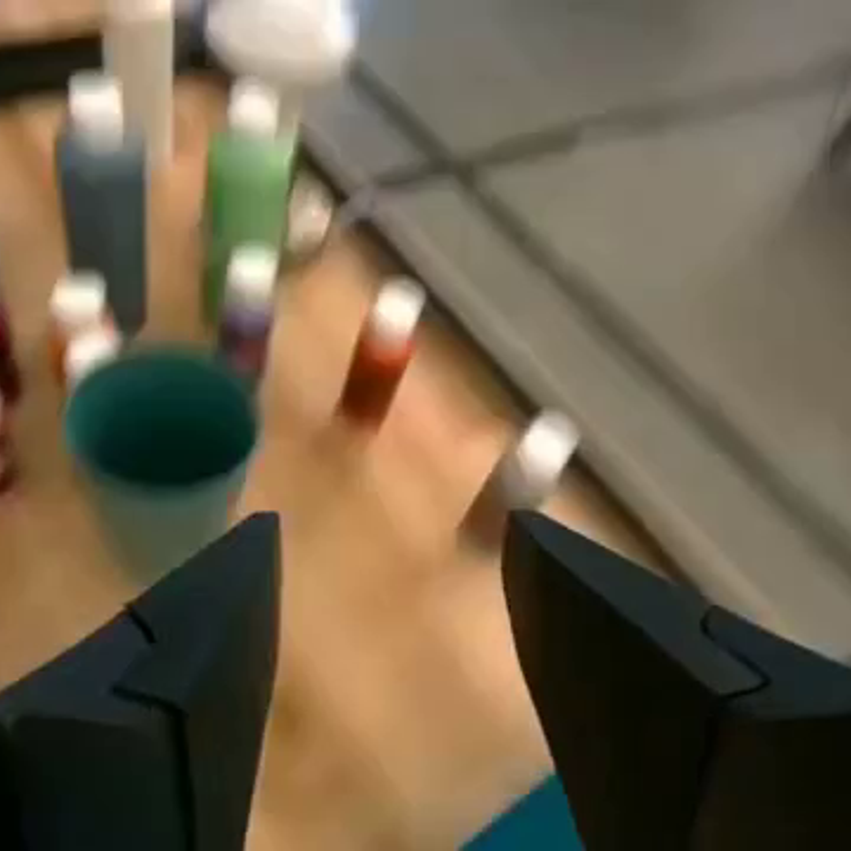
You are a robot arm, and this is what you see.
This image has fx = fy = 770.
Operator: Give the horizontal offset in the image from the fingertips to the teal cup at <159, 424>.
(a) 9.6 cm to the right (b) 9.6 cm to the left
Robot: (b) 9.6 cm to the left
Operator: How far is the teal cup at <159, 424> from me, looking through this camera?
(a) 119.6 cm (b) 20.8 cm (c) 37.3 cm (d) 66.8 cm
Robot: (c) 37.3 cm
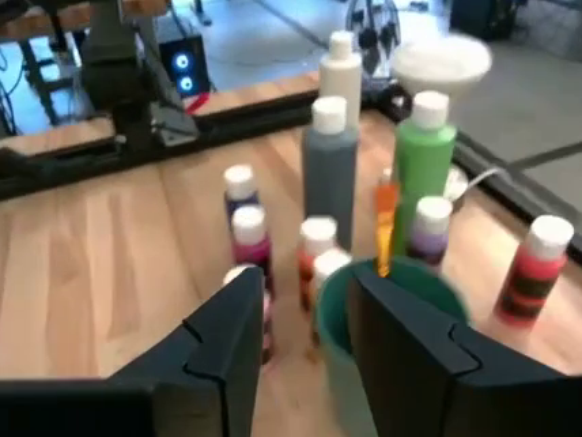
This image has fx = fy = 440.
Operator: Give the horizontal offset in the image from the fingertips to the orange-bristled brush at <388, 188>.
(a) 5.8 cm to the left (b) 5.8 cm to the right
Robot: (b) 5.8 cm to the right
Operator: How far is the teal cup at <412, 274> from me, looking through this camera?
(a) 108.4 cm (b) 54.4 cm (c) 13.7 cm (d) 27.3 cm
Robot: (d) 27.3 cm
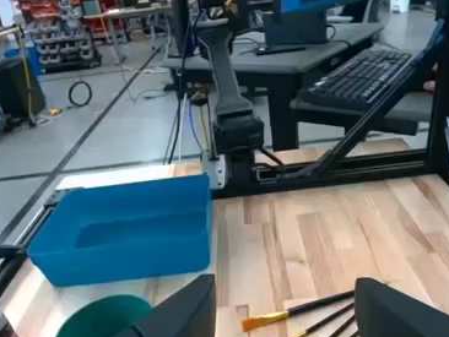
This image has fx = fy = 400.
Operator: Give the horizontal offset in the image from the fingertips to the smooth teal cup at <108, 315>.
(a) 14.1 cm to the left (b) 14.1 cm to the right
Robot: (a) 14.1 cm to the left
Operator: How far is the brush at <264, 319> from me, looking through this camera?
(a) 32.0 cm (b) 47.7 cm (c) 71.2 cm (d) 106.2 cm
Robot: (b) 47.7 cm
